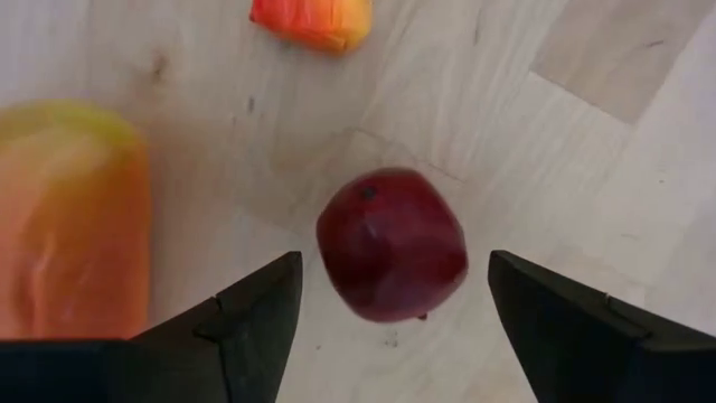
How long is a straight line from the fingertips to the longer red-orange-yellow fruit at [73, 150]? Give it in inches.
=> 3.7
